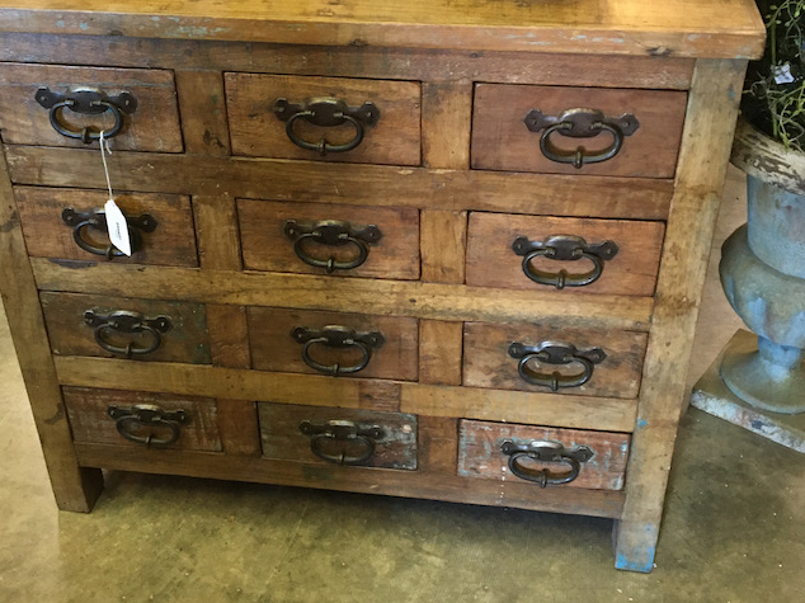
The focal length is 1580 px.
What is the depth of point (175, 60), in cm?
178.3
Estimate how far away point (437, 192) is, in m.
1.82
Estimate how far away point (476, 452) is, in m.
2.03
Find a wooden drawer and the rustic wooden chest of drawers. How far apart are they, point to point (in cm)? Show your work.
Wooden drawer: pixel (575, 133), depth ≈ 174.5 cm
Rustic wooden chest of drawers: pixel (354, 207), depth ≈ 185.2 cm
Offset across the image ≈ 25.5 cm
Depth offset = 185.2 − 174.5 = 10.7 cm
Distance = √(offset across the image² + depth offset²) = √(25.5² + 10.7²) = 27.7 cm
